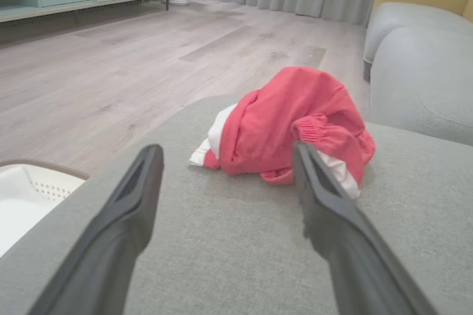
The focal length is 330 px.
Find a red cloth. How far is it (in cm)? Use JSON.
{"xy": [299, 109], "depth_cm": 31.8}
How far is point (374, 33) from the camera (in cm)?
187.9
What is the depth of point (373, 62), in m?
1.665
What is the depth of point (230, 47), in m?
2.177
